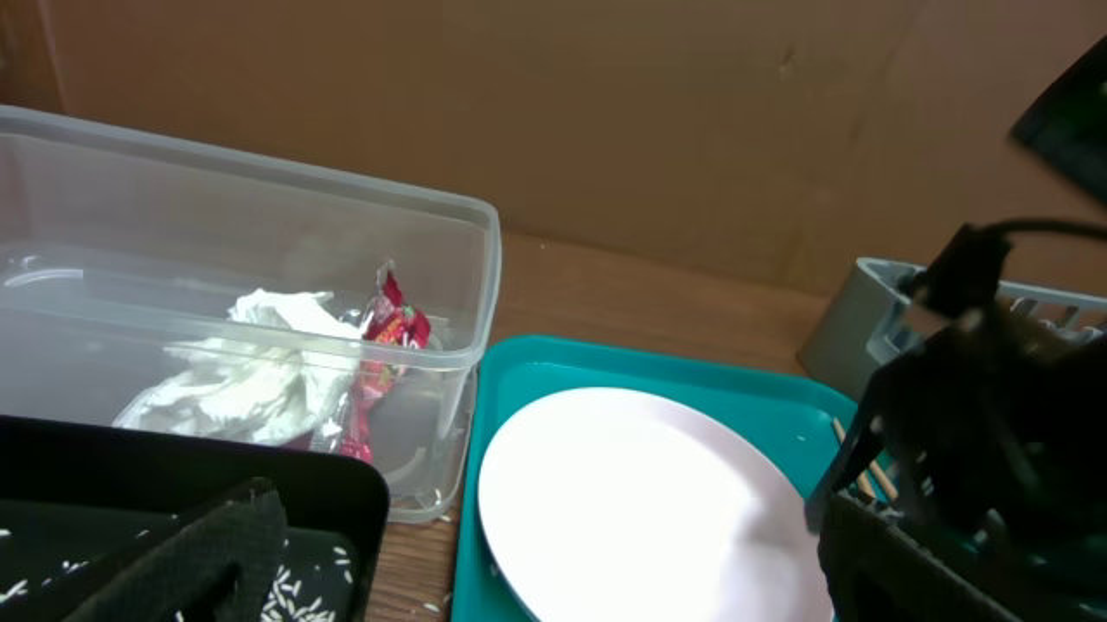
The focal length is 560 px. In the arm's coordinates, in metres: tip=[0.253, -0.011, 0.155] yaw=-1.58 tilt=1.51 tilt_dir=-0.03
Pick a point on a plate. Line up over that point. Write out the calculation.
Plate: at (640, 508)
Spot straight below the gripper: below the picture
Offset right in the picture ~ 0.090 m
Offset up in the picture ~ 0.150 m
Picture right, in the arm's axes = (cos(yaw), sin(yaw)) = (cos(-1.58), sin(-1.58)) = (-0.009, -1.000)
Picture up, in the arm's axes = (-sin(yaw), cos(yaw)) = (1.000, -0.009)
Move = offset right * picture right + offset up * picture up = 0.090 * (-0.009, -1.000) + 0.150 * (1.000, -0.009) = (0.149, -0.091) m
Goal = tip + move = (0.253, -0.011) + (0.149, -0.091) = (0.402, -0.102) m
Length of the move = sqrt(0.149**2 + (-0.091)**2) = 0.175 m
Already lined up (within 0.02 m)? 0.175 >= 0.02, so no
